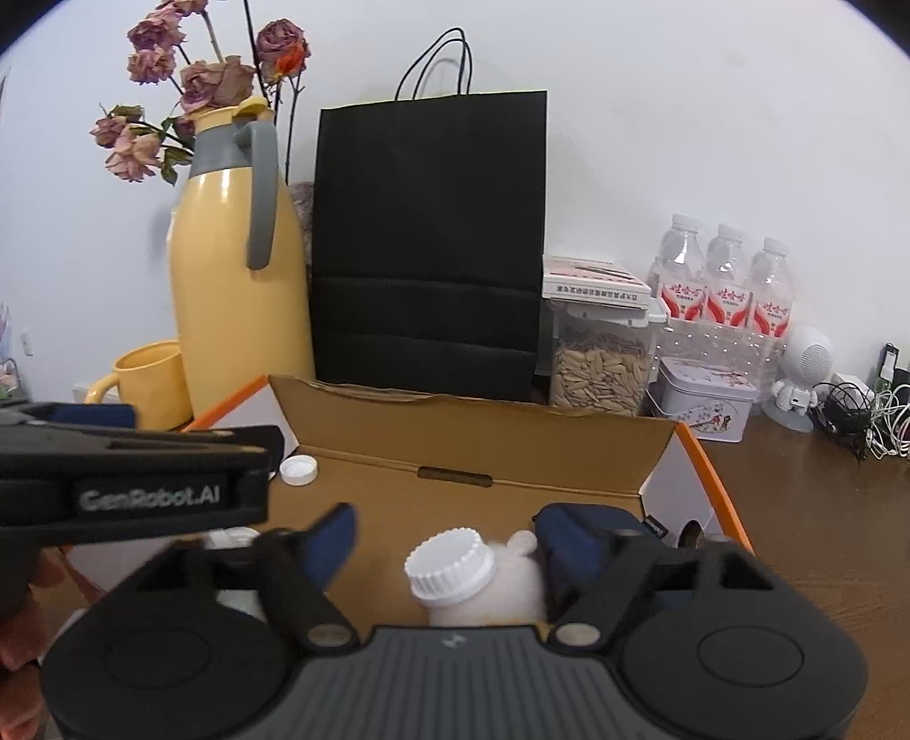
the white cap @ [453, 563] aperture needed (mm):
39
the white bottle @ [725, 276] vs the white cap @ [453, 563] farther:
white bottle
